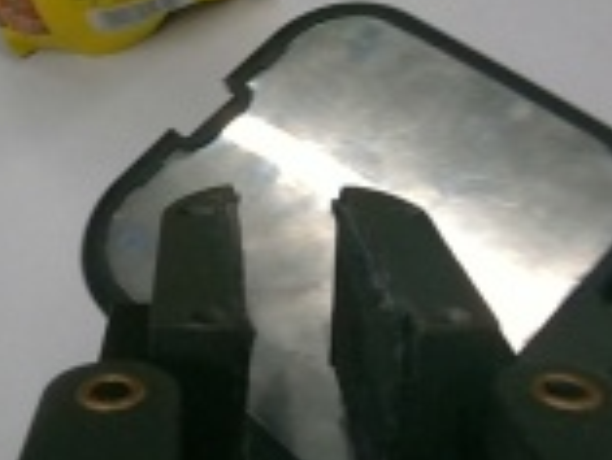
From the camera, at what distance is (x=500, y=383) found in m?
0.074

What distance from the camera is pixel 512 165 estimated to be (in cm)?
13.7

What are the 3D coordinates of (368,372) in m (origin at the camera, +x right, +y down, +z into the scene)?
(0.006, 0.015, 0.088)

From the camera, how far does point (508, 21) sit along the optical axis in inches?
10.12

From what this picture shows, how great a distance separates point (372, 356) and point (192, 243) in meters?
0.023

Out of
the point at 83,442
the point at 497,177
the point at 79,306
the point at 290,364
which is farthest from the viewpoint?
the point at 79,306

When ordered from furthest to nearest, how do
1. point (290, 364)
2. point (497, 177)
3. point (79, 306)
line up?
point (79, 306)
point (497, 177)
point (290, 364)

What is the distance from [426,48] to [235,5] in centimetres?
14.6

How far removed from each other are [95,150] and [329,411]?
0.181 metres

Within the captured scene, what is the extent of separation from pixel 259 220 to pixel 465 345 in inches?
2.39

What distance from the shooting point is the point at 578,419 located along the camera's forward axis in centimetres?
6.9

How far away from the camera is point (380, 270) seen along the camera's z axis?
0.088 m

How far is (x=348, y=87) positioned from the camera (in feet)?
0.489

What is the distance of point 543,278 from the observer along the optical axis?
12.7cm

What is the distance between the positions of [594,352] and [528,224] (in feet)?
0.120

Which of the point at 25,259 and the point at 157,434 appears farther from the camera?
the point at 25,259

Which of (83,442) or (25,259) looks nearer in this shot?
(83,442)

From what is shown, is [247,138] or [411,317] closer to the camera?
[411,317]

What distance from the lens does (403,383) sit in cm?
7.9

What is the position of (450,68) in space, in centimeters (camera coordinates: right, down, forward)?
(2.4, -2.8, 14.7)

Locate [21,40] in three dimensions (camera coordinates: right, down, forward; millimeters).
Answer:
(-97, -64, 278)

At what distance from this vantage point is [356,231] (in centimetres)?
9.7

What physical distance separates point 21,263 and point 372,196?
16.6 centimetres
